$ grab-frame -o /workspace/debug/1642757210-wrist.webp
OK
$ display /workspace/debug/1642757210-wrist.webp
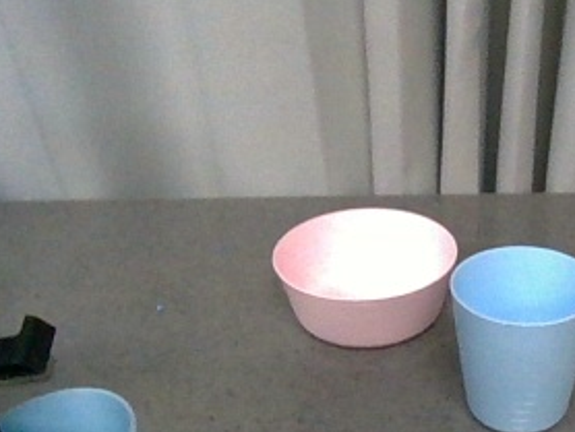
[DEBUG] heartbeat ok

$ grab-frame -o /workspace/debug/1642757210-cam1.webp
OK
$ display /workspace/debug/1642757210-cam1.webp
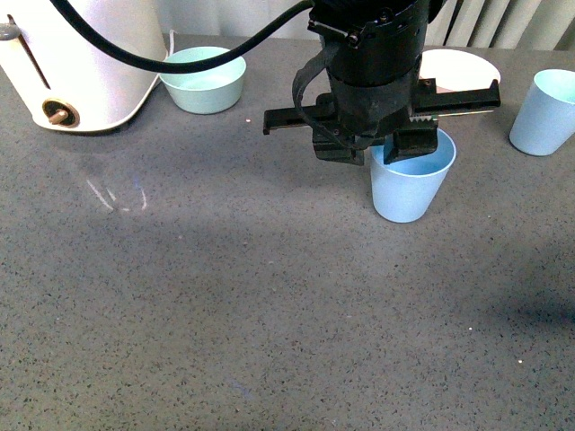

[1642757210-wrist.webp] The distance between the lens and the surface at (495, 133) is 68.9 cm.
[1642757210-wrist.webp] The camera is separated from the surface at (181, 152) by 74.0 cm.
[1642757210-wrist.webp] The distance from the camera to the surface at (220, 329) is 54.7 cm.
